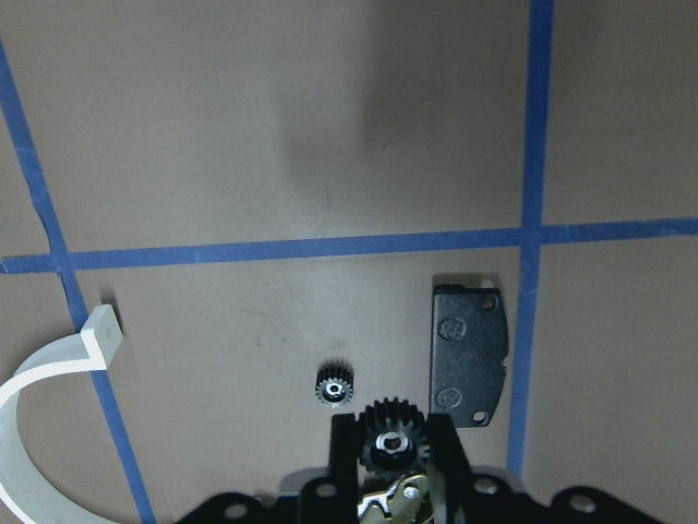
The true width of the bearing gear at pixel <396, 450> is 1.8cm.
